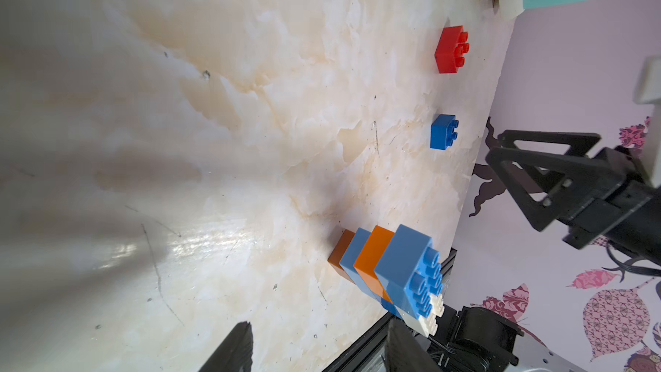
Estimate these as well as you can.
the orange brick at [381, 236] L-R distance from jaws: 4cm to the right
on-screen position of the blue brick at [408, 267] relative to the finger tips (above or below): above
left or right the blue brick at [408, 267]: right
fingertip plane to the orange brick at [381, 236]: 7cm
